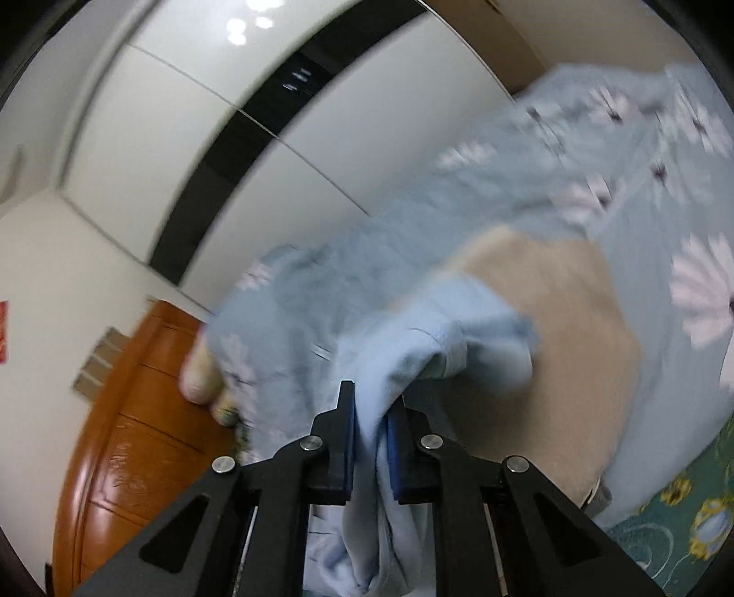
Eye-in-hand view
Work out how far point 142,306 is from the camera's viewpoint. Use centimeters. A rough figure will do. 120 cm
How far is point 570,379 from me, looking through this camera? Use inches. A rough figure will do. 7 in
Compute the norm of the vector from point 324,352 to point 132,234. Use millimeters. 1489 mm
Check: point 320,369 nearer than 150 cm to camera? Yes
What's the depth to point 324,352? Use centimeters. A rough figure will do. 72 cm
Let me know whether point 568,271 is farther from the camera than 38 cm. No
